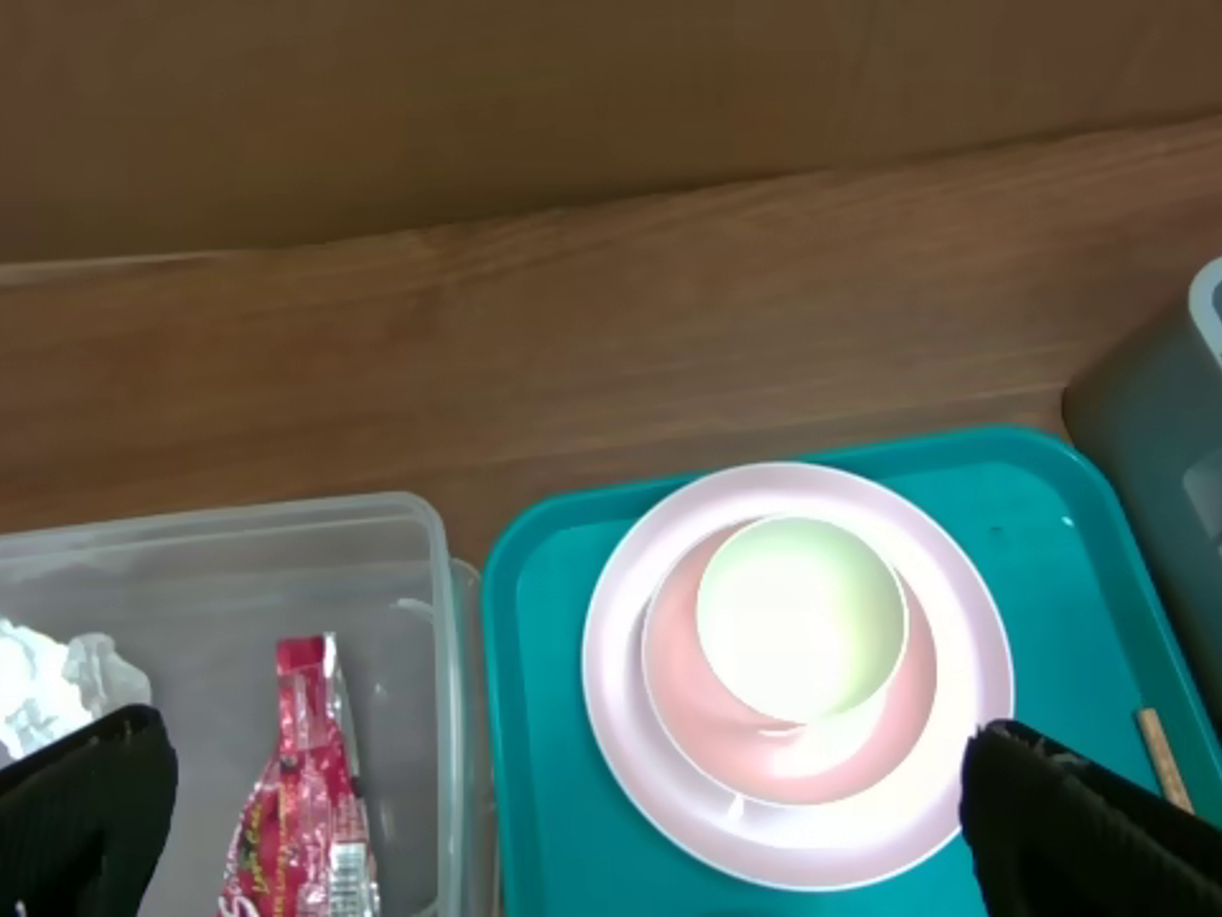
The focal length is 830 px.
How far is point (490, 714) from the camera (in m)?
0.38
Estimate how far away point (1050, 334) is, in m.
0.44
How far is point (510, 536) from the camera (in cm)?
41.1
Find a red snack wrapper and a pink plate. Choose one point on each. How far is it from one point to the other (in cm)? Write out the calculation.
Red snack wrapper: pixel (301, 867), depth ~ 35.7 cm
Pink plate: pixel (838, 844), depth ~ 34.2 cm
Difference in the image plane ~ 22.9 cm
Depth difference = 35.7 - 34.2 = 1.5 cm
Distance = sqrt(difference in the image plane**2 + depth difference**2) = sqrt(22.9**2 + 1.5**2) = 22.9 cm
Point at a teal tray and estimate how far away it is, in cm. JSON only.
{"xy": [1009, 487], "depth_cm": 40.2}
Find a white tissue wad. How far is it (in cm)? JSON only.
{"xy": [47, 686], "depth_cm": 36.0}
